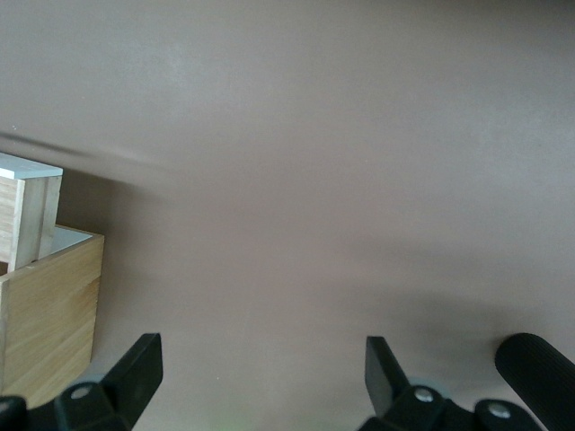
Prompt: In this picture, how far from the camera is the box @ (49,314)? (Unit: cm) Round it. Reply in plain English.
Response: From where the picture was taken, the box @ (49,314) is about 49 cm away.

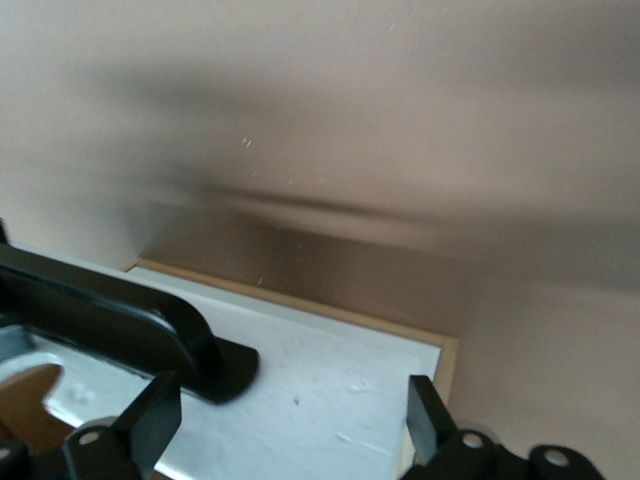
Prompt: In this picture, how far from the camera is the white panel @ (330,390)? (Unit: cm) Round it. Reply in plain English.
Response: From where the picture was taken, the white panel @ (330,390) is about 25 cm away.

